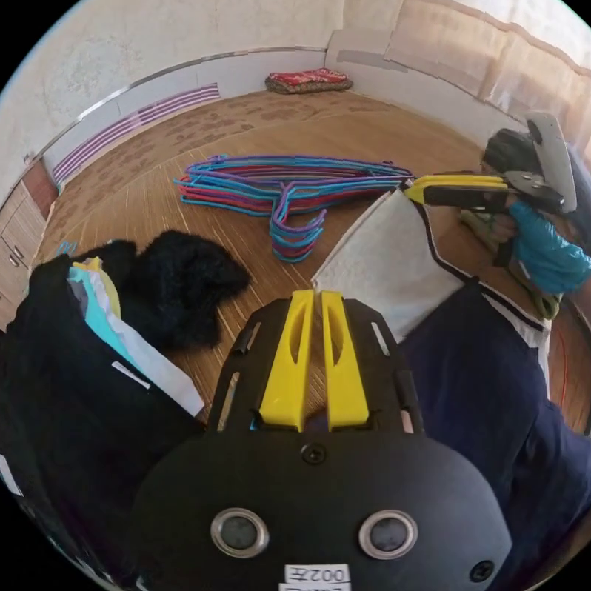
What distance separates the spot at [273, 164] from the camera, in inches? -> Approximately 14.9 in
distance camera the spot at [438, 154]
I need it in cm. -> Approximately 53.6 cm
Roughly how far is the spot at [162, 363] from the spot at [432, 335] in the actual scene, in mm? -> Approximately 326 mm
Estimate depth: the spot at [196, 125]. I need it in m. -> Approximately 0.765 m
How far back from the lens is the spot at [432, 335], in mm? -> Approximately 221 mm
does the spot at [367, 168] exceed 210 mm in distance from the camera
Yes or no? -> Yes
